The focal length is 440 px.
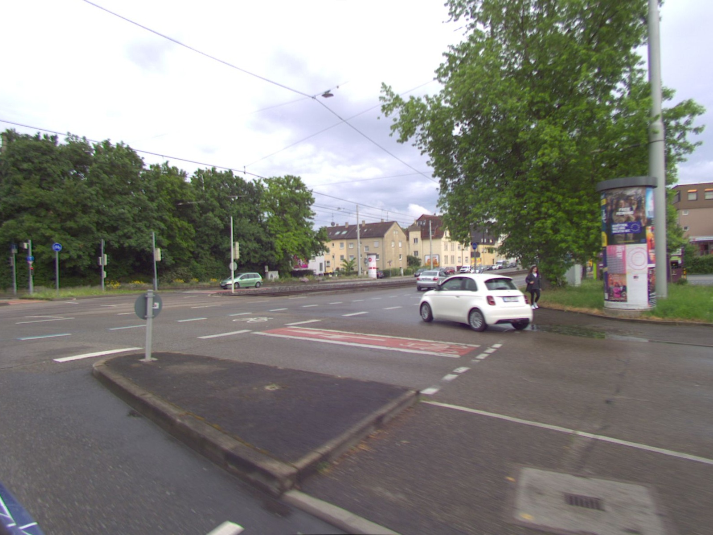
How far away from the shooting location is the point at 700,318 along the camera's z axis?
12.1 metres

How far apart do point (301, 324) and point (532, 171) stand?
475 inches

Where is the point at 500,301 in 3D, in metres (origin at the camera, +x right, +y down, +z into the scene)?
(3.59, 0.83, 11.20)

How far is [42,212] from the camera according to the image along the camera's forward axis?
33719 mm

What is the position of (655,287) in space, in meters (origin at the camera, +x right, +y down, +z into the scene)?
(8.87, 0.58, 13.45)

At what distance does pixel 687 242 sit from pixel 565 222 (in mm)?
4283

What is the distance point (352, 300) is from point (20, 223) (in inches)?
1105

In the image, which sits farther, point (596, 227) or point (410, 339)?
point (596, 227)

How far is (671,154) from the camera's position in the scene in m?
16.6

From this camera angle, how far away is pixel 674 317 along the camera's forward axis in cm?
1263

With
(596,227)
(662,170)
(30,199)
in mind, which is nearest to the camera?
(662,170)

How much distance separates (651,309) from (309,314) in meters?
10.7

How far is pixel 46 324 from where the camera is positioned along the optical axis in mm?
12663

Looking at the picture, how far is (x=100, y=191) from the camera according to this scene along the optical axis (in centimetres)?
3723

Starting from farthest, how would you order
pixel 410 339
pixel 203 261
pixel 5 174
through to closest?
pixel 203 261
pixel 5 174
pixel 410 339

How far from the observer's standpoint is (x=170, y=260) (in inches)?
1664

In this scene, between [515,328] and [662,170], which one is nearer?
[515,328]

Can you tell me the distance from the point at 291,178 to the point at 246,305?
38.9 meters

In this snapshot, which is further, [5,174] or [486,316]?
[5,174]

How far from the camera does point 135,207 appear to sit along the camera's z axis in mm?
38843

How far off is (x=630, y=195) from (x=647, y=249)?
165 cm

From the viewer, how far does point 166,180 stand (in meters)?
43.1

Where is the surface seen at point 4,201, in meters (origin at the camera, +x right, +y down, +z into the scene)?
(-27.01, -4.88, 33.32)
